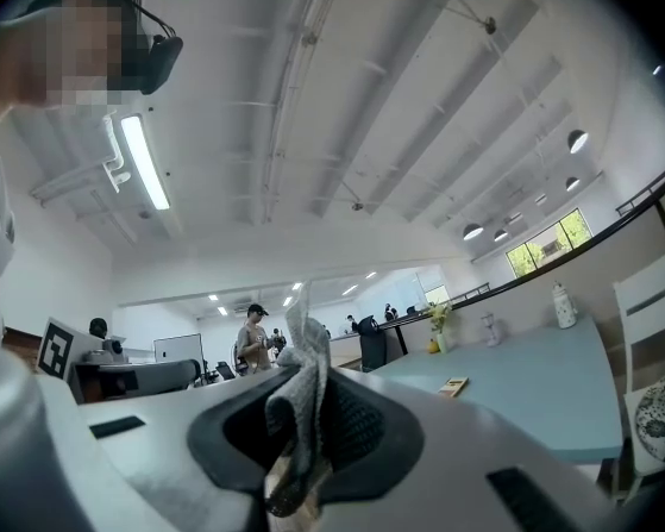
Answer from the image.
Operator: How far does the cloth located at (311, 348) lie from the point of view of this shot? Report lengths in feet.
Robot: 0.2
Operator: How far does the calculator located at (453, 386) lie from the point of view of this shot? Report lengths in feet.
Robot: 1.6
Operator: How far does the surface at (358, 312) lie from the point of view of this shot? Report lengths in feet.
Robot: 16.8
